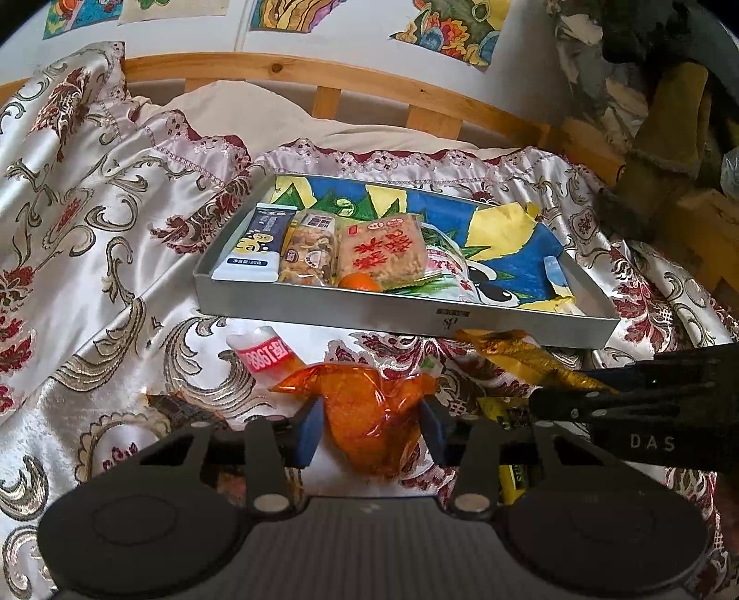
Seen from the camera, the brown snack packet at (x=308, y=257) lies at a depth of 25.2 cm.
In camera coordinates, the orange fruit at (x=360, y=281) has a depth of 24.3 cm.
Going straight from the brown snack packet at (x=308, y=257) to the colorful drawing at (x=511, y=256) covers 25.8 cm.
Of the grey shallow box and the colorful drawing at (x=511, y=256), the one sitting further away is the colorful drawing.
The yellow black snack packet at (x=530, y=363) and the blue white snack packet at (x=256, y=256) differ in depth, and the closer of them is the yellow black snack packet.
